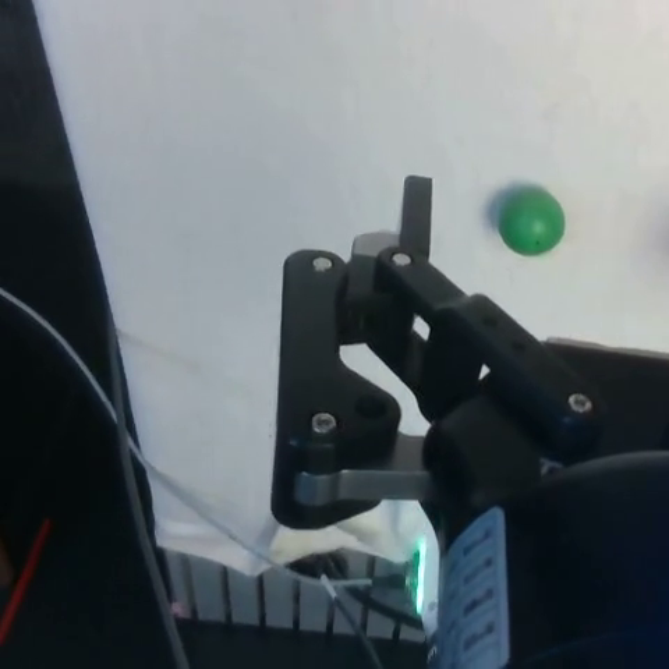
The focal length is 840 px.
The estimated width of the green ball is 4.2 centimetres.
Relative to the camera, the green ball sits at a depth of 53.8 centimetres.
